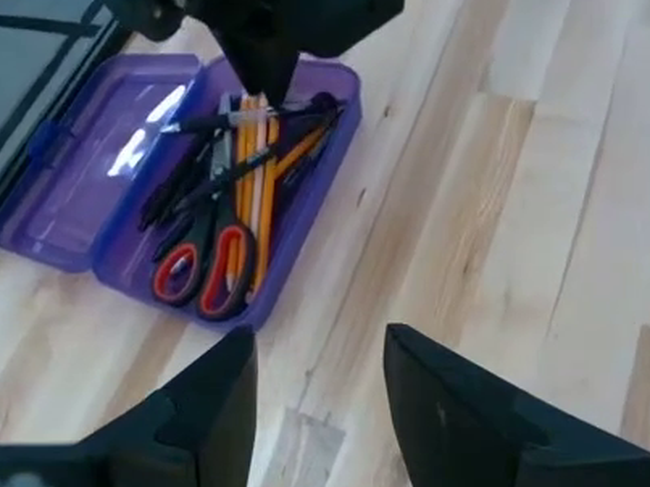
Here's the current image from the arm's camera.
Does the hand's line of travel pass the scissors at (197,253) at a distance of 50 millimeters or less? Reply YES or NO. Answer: NO
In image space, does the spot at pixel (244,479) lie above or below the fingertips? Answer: below
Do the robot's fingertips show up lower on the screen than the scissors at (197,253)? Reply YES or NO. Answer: YES
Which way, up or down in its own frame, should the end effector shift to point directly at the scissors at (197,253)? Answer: down
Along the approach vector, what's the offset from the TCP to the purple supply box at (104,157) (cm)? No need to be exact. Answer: 38
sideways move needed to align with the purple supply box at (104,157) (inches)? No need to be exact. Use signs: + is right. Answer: -7
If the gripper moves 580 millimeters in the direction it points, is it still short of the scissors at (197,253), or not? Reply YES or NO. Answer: NO
